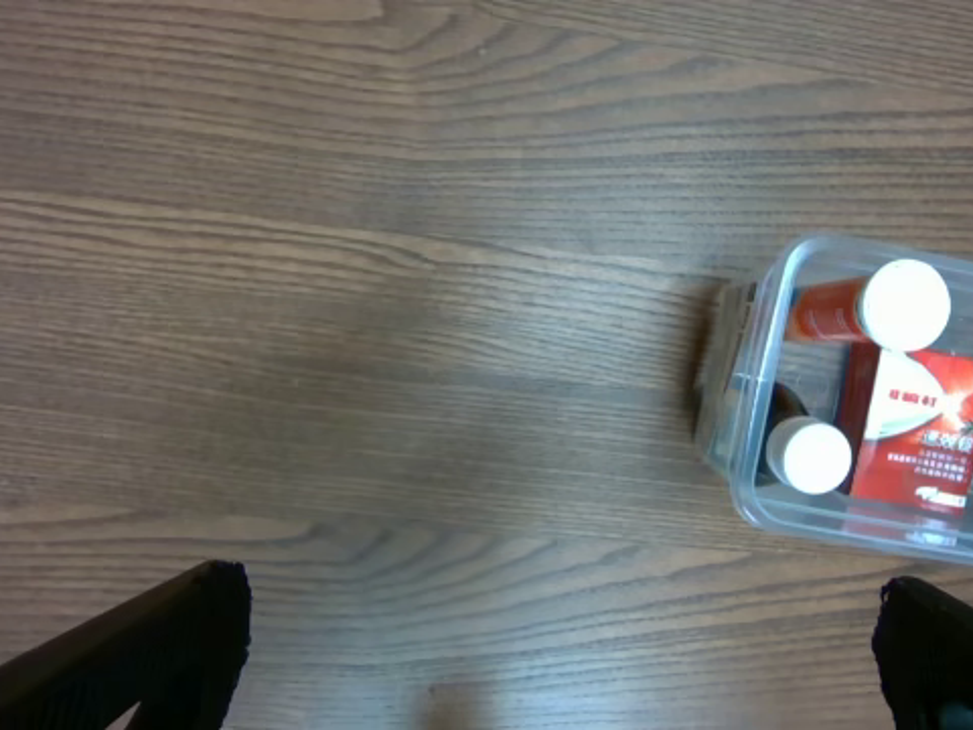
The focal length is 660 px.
Is the gripper going to be short of the red box @ [915, 394] even after moving 4 inches in the direction it points? Answer: Yes.
Is the red box @ [915, 394] left or right of the robot hand? Answer: Right.
